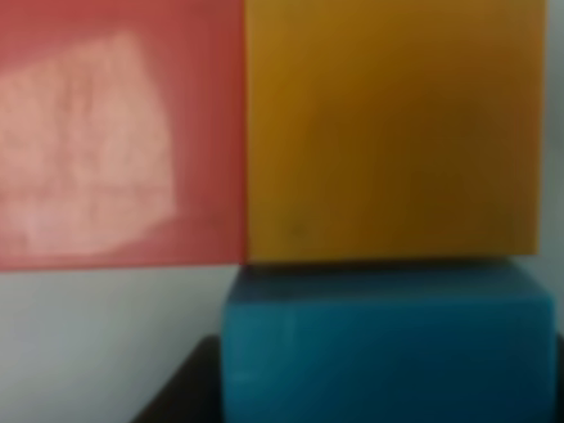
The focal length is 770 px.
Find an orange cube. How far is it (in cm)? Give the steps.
Location: (393, 103)
Endpoints: (247, 107), (542, 107)
Size in pixels = 542 − 247 = 295 px
True size ≈ 3.8 cm
Depth = focal length × true size / size in pixels = 770 × 3.8 / 295 = 9.9 cm
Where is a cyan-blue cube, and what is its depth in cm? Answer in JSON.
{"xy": [387, 378], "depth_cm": 10.0}
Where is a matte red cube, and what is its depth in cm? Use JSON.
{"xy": [85, 108], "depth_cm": 9.7}
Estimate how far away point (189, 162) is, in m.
0.098
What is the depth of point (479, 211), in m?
0.101
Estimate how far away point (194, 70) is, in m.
0.097
